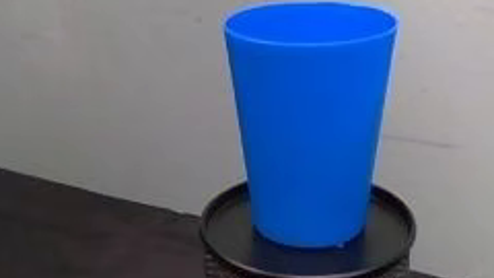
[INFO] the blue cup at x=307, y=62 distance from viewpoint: 0.265 meters
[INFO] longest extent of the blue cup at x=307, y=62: 0.096 meters
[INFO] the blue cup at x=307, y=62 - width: 0.050 meters
